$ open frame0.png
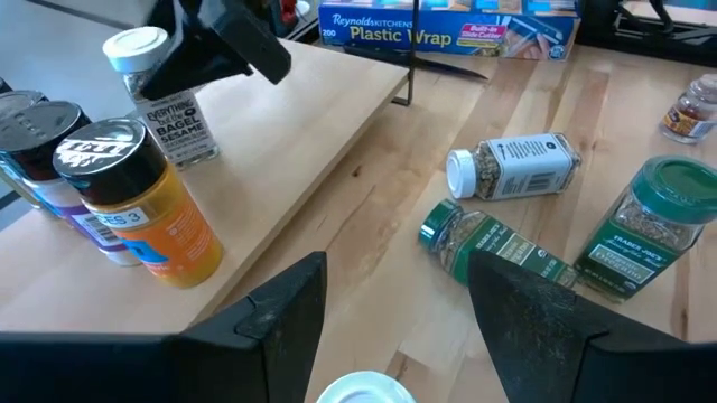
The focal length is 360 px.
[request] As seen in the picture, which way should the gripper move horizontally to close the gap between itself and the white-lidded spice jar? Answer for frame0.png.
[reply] Right
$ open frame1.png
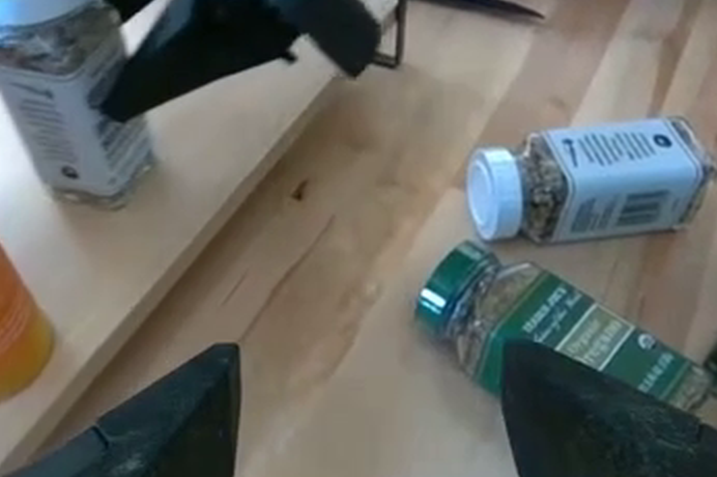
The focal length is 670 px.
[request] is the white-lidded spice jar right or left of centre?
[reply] Right
